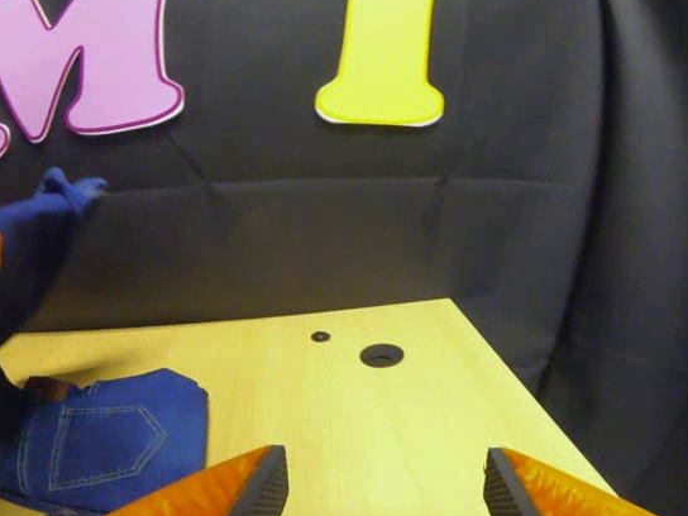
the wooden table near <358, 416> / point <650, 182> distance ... 563 mm
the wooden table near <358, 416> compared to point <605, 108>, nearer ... the wooden table near <358, 416>
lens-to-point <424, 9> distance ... 420 mm
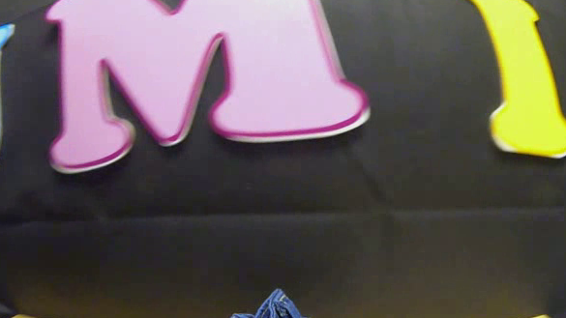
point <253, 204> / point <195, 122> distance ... 117 mm
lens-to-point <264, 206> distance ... 323 mm
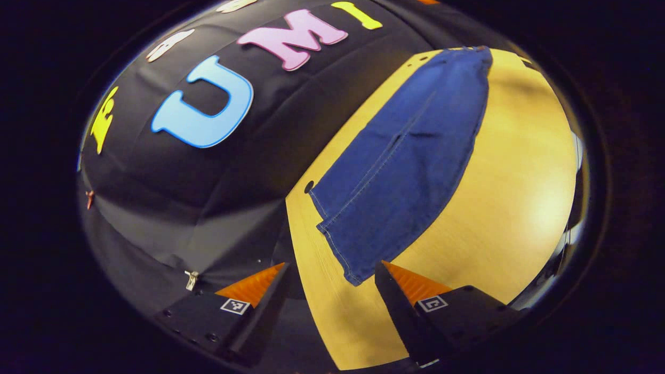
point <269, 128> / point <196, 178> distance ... 339 mm
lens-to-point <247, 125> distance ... 486 mm
